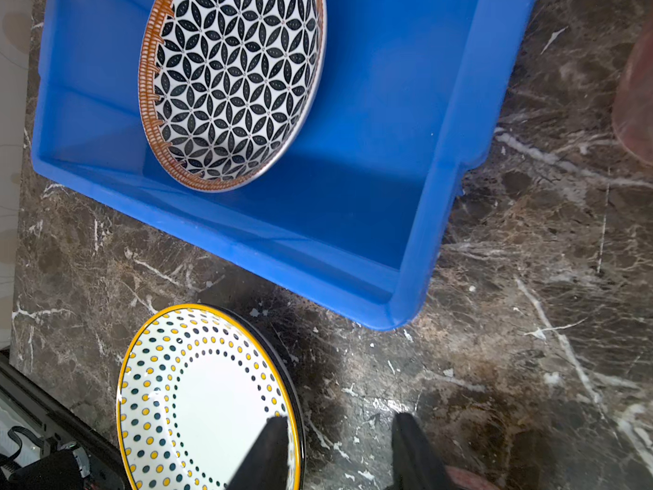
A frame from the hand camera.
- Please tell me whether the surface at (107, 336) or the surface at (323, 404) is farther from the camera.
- the surface at (107, 336)
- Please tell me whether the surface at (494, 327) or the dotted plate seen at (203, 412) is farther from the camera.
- the dotted plate seen at (203, 412)
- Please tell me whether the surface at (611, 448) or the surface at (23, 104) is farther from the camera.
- the surface at (23, 104)
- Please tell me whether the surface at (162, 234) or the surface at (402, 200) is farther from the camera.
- the surface at (162, 234)
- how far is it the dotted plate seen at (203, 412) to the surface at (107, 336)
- approximately 7.9 inches
